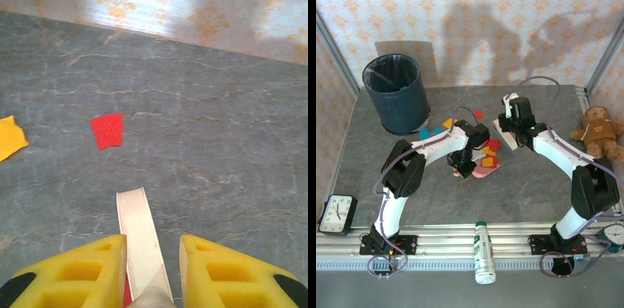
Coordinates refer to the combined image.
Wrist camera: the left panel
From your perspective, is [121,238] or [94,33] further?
[94,33]

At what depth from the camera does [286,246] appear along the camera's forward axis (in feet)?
0.83

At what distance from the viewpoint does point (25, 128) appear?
314mm

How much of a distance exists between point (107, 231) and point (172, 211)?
7.1 centimetres

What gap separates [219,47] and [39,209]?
0.34m

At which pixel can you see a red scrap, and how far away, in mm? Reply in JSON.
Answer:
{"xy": [106, 130], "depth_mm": 314}

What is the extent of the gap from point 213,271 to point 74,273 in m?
0.04

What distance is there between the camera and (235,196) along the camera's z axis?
27.6 centimetres

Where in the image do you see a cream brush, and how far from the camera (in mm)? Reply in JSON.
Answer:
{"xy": [139, 231], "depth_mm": 162}

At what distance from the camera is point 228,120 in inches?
12.71

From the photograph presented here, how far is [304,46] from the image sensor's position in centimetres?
35.1

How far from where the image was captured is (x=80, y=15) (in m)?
0.41

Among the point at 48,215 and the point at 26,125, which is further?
the point at 26,125

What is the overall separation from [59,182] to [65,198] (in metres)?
0.02

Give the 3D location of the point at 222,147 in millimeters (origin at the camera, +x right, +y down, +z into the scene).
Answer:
(83, -7, 304)

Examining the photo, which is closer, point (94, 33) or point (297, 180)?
point (297, 180)

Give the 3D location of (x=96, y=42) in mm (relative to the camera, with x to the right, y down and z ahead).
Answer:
(-90, -174, 389)

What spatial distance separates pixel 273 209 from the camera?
26.9cm

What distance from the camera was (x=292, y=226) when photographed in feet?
0.86
